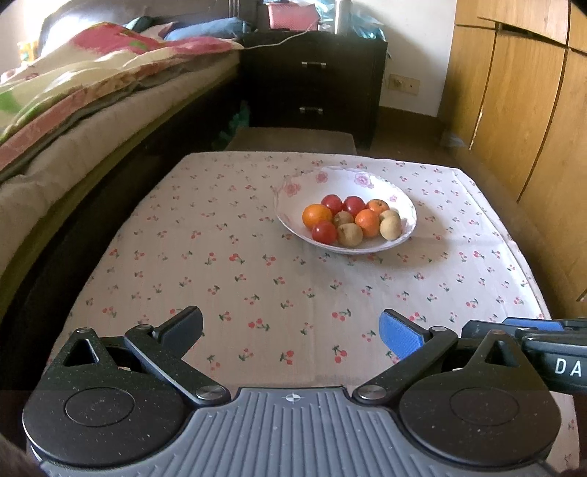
Would the red tomato at pixel (325, 232) need a longer hook than the dark wooden drawer chest to pull it in to the camera?
[A] yes [B] no
-> B
Would a student be correct in claiming the camera is closer to the dark wooden drawer chest than to the red tomato at pixel (325, 232)?
[A] no [B] yes
-> A
With y measured upward from the image's bottom edge, is the y of the red tomato at pixel (325, 232) greater than the y of the dark wooden drawer chest?
[A] no [B] yes
-> A
